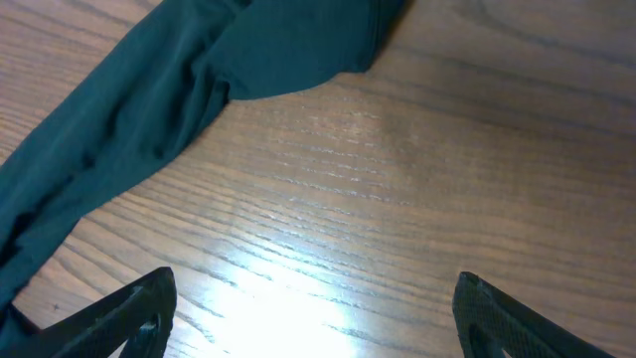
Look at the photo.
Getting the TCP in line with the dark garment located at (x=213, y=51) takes 69 mm left and 59 mm up.
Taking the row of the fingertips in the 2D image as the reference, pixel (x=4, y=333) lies below it.
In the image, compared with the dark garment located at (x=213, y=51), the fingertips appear lower.
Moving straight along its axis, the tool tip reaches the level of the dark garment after 156 mm.
